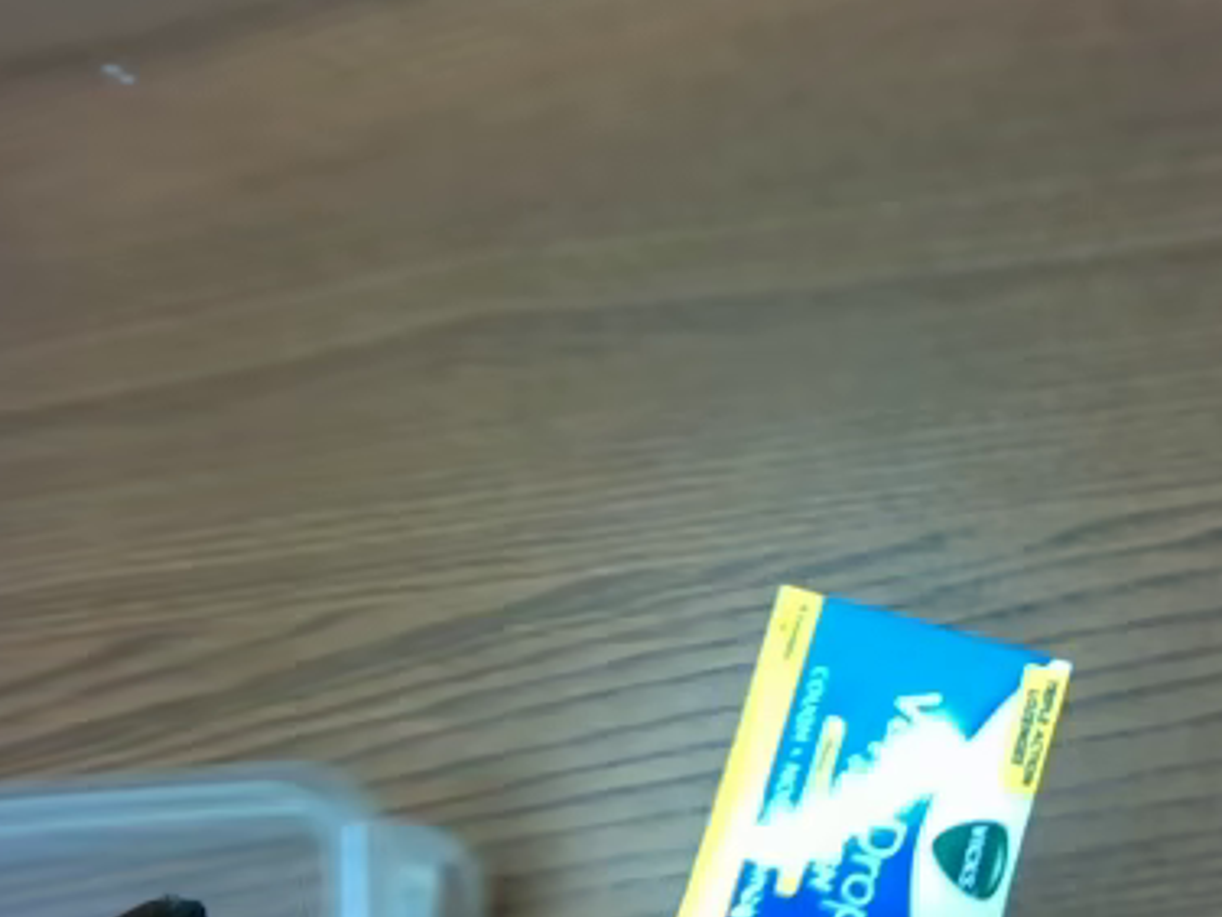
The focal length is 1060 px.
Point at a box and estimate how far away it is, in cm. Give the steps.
Position in the image: (846, 899)
Opposite edges: (721, 787), (1012, 879)
Span in pixels = √((1012 − 721)² + (879 − 787)²) = 305 px
Real span ≈ 7.7 cm
Depth = focal length × real span / span in pixels = 1060 × 7.7 / 305 = 26.8 cm
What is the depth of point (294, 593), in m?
0.349
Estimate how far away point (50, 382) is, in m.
0.388
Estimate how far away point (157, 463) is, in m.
0.371
